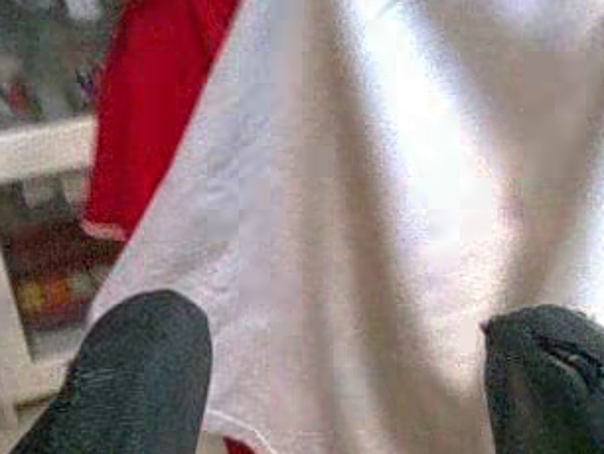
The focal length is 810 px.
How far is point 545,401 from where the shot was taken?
0.080 metres

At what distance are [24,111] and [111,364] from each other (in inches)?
38.54

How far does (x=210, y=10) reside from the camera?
1.868ft

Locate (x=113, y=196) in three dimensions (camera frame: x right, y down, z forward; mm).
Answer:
(-162, -25, 683)

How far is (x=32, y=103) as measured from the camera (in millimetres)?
992

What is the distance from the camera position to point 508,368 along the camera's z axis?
90 millimetres

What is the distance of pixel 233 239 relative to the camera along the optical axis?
0.391 meters

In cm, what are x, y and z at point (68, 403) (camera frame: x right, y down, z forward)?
(-2.2, 1.7, 7.3)

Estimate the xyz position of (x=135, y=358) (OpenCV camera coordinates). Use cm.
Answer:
(-1.7, 1.3, 8.0)

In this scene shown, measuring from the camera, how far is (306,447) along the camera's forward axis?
0.420m

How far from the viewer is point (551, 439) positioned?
0.078m

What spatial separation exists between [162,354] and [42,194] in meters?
1.030

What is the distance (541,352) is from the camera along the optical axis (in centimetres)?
8.3

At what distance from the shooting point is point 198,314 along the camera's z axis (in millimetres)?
98
